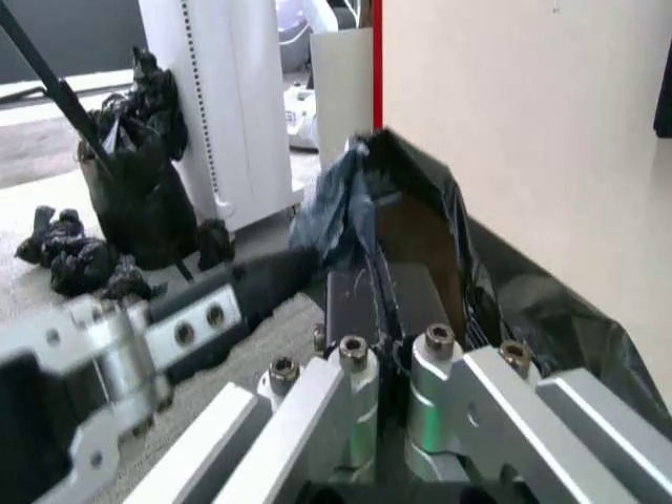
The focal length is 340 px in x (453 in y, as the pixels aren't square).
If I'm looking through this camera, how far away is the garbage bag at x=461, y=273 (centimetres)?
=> 14.3 cm
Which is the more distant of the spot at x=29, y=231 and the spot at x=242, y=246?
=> The spot at x=29, y=231
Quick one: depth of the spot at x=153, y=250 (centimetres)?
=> 107.9 cm
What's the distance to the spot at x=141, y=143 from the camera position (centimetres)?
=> 101.1 cm
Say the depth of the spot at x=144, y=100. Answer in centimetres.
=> 107.2 cm
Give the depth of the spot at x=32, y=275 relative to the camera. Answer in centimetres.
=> 114.0 cm
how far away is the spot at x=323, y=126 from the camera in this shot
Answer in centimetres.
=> 107.7 cm
